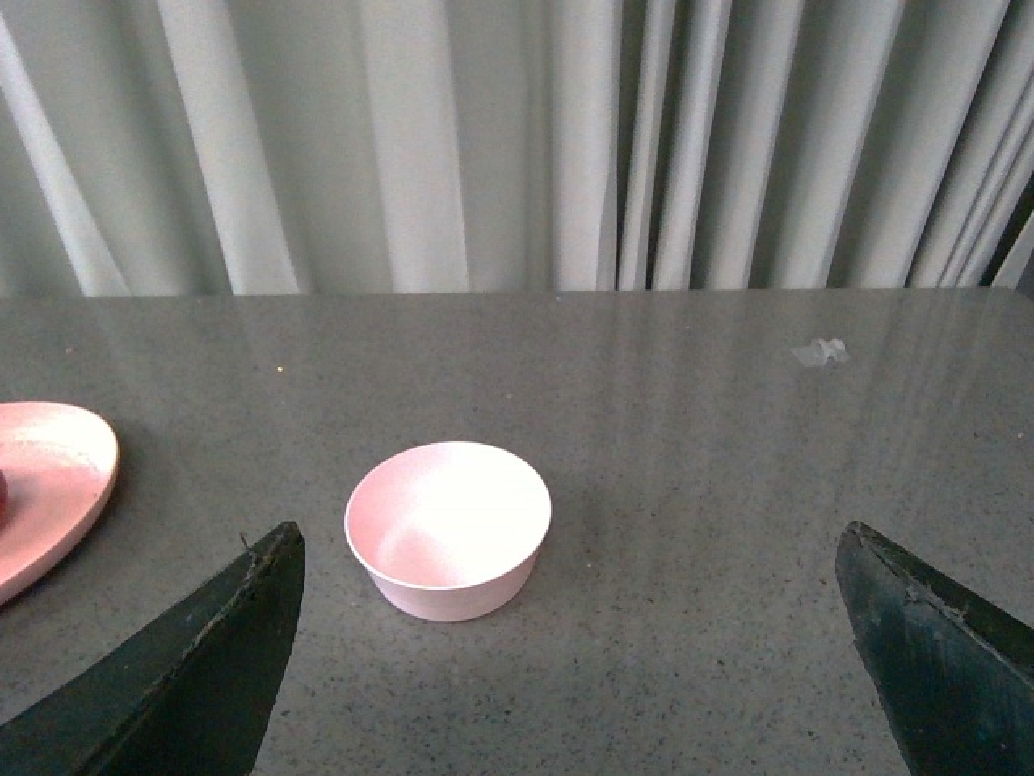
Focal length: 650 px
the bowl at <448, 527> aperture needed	0.12 m.
